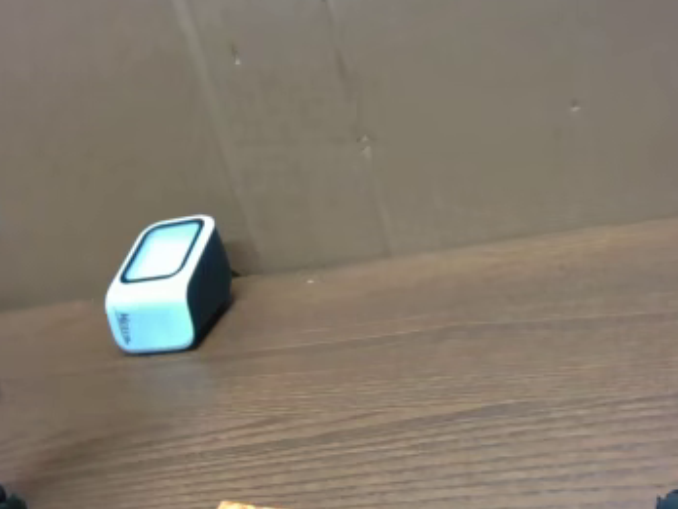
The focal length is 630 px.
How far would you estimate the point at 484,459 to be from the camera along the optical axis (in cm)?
35.6

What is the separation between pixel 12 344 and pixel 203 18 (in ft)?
1.366

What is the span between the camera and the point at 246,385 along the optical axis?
0.498 m

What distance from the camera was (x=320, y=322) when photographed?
0.564 metres

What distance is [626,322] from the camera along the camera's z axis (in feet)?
1.445

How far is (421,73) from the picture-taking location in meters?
0.578

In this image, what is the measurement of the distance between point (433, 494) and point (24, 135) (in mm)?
613

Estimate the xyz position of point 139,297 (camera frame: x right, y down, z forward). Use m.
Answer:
(-0.180, 0.039, 0.574)

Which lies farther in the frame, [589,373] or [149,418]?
[149,418]

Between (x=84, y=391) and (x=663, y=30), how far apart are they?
0.581m

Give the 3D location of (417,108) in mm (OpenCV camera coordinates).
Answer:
(74, -135, 592)

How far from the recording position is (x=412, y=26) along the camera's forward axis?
0.564 m

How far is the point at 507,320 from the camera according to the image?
48.5cm

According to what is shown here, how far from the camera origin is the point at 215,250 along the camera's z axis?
0.626m

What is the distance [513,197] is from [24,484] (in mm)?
478

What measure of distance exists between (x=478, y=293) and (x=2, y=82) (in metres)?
0.552

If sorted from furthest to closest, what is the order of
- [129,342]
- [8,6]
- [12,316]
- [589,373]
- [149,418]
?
[12,316] > [8,6] > [129,342] > [149,418] > [589,373]

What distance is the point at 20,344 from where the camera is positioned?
2.320 ft

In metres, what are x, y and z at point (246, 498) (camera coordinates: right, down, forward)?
(-0.056, 0.148, 0.377)

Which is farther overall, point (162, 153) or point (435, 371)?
point (162, 153)

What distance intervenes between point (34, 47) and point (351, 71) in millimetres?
338

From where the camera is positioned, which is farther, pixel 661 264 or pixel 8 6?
pixel 8 6

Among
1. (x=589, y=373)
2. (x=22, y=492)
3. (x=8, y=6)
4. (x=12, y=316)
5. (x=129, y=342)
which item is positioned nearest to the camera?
(x=589, y=373)
